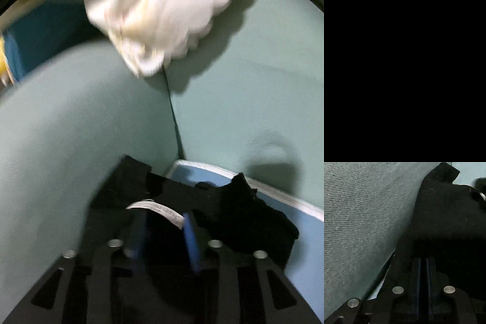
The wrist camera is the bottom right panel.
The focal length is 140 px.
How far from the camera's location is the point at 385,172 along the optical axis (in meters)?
0.12

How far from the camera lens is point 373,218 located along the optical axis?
12.9 centimetres

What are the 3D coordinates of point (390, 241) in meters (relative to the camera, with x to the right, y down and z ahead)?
(-0.017, -0.001, 0.170)

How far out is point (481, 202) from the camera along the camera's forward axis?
0.16 meters

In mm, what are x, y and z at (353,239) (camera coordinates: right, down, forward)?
(-44, -2, 117)

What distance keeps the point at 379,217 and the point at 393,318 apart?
0.09m

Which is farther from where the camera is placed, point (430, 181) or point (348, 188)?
point (430, 181)

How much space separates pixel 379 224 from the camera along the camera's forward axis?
140 mm

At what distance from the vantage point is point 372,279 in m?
0.17

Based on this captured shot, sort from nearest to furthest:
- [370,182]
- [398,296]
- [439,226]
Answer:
1. [398,296]
2. [370,182]
3. [439,226]

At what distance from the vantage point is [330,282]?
10.8 cm

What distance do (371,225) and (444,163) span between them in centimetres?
16.1

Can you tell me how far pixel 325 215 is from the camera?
0.09m

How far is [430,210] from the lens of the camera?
16.1cm

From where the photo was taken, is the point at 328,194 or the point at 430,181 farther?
the point at 430,181

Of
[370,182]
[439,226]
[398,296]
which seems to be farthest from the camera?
[439,226]

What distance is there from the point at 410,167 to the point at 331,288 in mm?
150

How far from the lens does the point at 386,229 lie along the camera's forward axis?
0.15 meters

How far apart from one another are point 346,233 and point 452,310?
0.09 m

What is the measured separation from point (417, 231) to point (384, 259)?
5.5cm

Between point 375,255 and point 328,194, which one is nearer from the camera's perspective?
point 328,194

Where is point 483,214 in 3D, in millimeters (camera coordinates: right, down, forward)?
(92, -32, 148)

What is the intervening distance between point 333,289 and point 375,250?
61 millimetres
